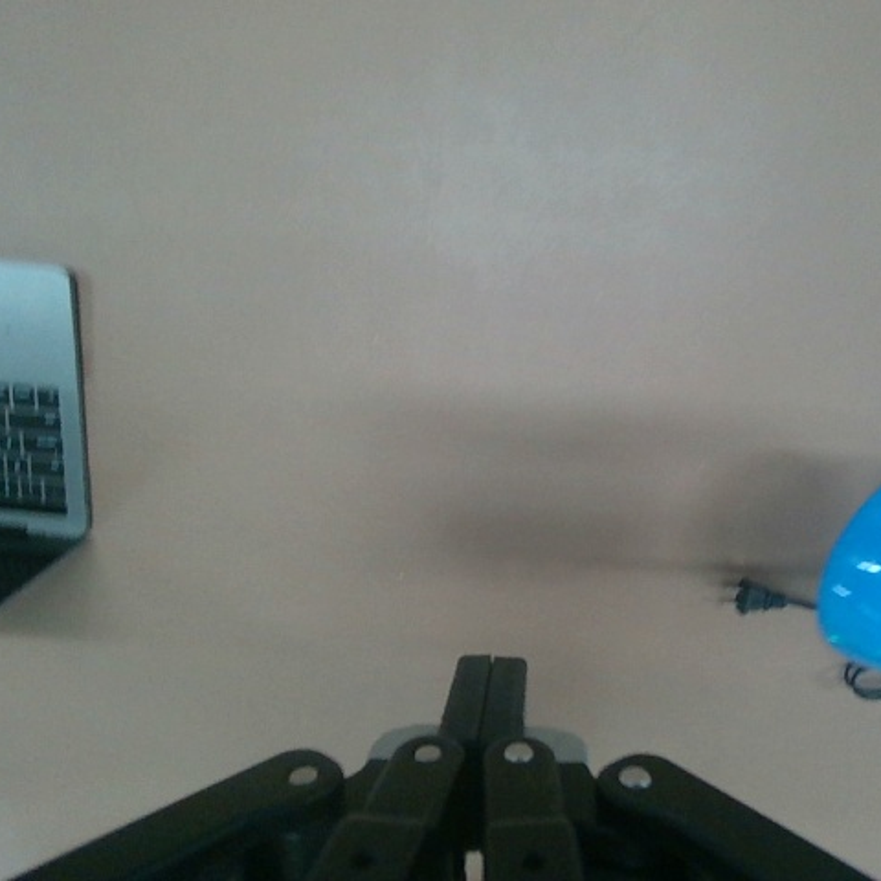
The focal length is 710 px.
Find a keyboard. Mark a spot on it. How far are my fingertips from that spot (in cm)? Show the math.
Where the fingertips would meet: at (495, 702), depth ≈ 16.4 cm
Keyboard: at (6, 423), depth ≈ 54.3 cm
Ahead = object depth − fingertip depth = 54.3 − 16.4 = 37.9 cm
Right of the fingertips ≈ -40.3 cm
Down from the fingertips ≈ -7.5 cm
Straight-line distance = √(ahead² + right² + down²) = √(37.9² + (-40.3)² + (-7.5)²) = 55.8 cm
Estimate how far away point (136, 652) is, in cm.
59.6
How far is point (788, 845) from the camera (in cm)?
9.4
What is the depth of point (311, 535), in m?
0.570
